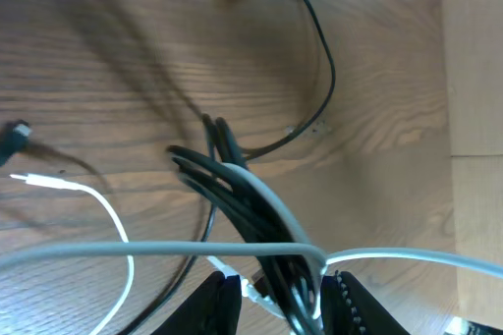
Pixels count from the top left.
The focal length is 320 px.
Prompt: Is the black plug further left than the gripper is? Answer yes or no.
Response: yes

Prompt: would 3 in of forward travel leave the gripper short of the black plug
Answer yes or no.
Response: yes

